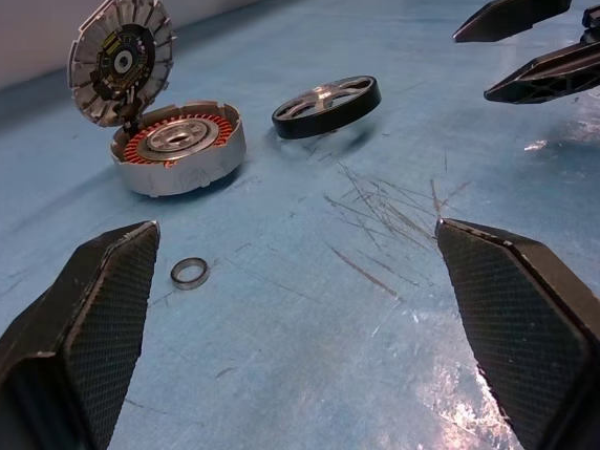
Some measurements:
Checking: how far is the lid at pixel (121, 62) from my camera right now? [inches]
11.4 inches
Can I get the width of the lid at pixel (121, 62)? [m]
0.091 metres
